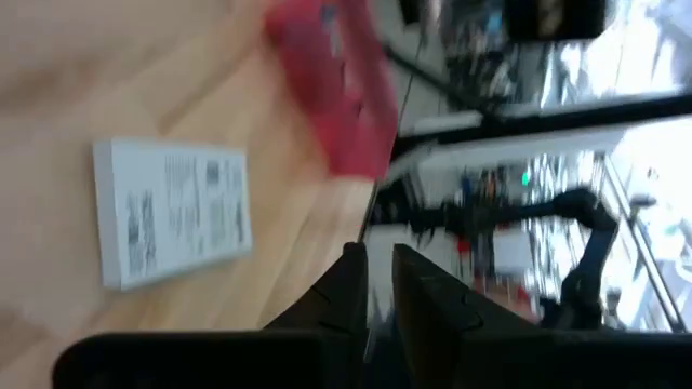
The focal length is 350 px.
Where along the depth axis is the spot at (77, 329), counting from the camera? I need it in cm. Leave out the unit.
=> 19.3
how far is the spot at (261, 310) from the spot at (360, 48) in real life
I need it in cm. Leave out the unit.
=> 43.6
Work out how far the spot at (360, 48) is from the camera's viewpoint. I need it in cm. Leave out the unit.
=> 57.0
Depth difference? the spot at (261, 310) vs. the spot at (35, 199). I need it in cm. Leave out the unit.
=> 15.7
Length of the straight line joining the spot at (77, 329) and the spot at (97, 79)? I need it in cm. Leave out the unit.
=> 14.8
How far is the spot at (165, 52) from where the picture was taken? I need it in cm. Leave out the unit.
=> 26.0
